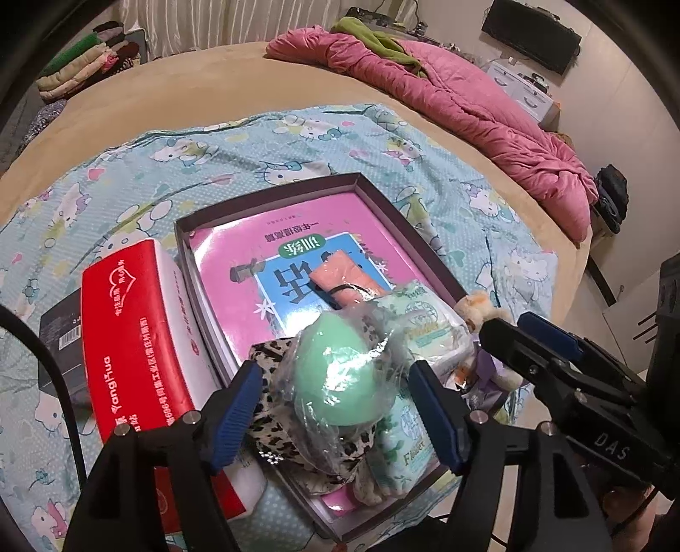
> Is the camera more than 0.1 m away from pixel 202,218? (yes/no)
Yes
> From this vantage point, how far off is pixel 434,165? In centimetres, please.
38.6 cm.
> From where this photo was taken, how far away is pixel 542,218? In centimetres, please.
It's 45.4 cm away.
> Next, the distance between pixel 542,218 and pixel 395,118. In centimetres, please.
That's roughly 40.6 cm.
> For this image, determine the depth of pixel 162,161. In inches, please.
Its depth is about 11.8 in.
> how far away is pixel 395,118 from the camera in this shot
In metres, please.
I'd estimate 0.449 m.
